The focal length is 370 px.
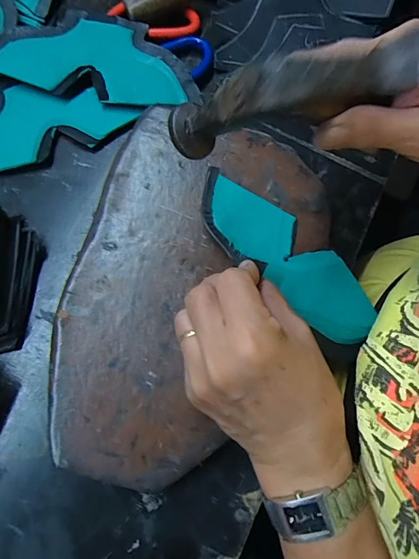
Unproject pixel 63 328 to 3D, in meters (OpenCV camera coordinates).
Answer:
(-0.097, 0.032, 0.247)

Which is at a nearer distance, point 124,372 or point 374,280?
point 124,372

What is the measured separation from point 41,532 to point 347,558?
0.587ft

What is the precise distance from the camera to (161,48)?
32.6cm

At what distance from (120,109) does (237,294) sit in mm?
212

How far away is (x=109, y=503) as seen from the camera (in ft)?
0.781

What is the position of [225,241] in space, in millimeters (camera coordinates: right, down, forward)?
(11, -26, 263)

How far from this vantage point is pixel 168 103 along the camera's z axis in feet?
1.023

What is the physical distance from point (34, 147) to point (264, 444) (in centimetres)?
27.8

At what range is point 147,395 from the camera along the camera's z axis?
239 mm

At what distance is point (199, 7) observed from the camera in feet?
1.177

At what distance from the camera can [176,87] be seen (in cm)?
31.8

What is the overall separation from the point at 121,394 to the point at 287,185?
0.639ft

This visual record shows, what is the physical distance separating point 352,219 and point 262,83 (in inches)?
7.26

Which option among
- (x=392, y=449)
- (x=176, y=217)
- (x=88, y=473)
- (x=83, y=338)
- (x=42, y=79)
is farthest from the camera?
(x=42, y=79)

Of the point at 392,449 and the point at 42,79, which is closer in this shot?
the point at 392,449

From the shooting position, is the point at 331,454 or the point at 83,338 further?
the point at 83,338

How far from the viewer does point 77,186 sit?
0.302m

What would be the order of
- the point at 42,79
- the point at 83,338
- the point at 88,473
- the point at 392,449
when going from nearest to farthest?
the point at 392,449 < the point at 88,473 < the point at 83,338 < the point at 42,79

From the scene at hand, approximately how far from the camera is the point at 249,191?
282mm

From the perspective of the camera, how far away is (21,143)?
0.303 metres

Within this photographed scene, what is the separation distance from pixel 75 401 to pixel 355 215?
256 millimetres

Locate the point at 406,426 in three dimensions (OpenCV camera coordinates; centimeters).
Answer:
(10.0, 7.5, 19.0)
